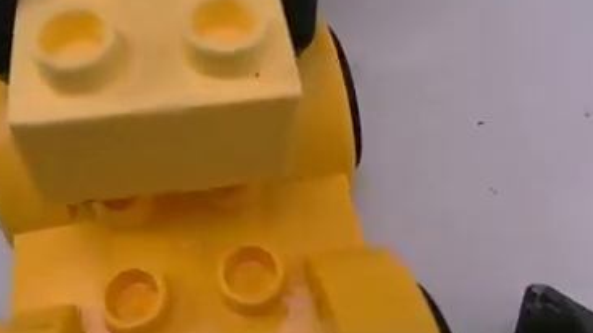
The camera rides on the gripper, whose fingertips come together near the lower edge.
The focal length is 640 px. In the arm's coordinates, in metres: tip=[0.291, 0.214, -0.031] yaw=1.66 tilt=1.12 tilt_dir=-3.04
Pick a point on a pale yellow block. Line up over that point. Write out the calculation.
Pale yellow block: at (155, 29)
Spot straight below the gripper: (240, 325)
Gap right in the picture ≈ -0.008 m
Gap up in the picture ≈ 0.021 m
Picture right, in the arm's axes = (cos(yaw), sin(yaw)) = (cos(1.66), sin(1.66)) = (-0.089, 0.996)
Picture up, in the arm's axes = (-sin(yaw), cos(yaw)) = (-0.996, -0.089)
Move = gap right · picture right + gap up · picture up = -0.008 · (-0.089, 0.996) + 0.021 · (-0.996, -0.089) = (-0.020, -0.010) m
Target = tip + move = (0.291, 0.214) + (-0.020, -0.010) = (0.271, 0.204) m
Distance to move = √((-0.020)² + (-0.010)²) = 0.022 m
Lined up already (within 0.02 m)? 0.022 ≥ 0.02, so no
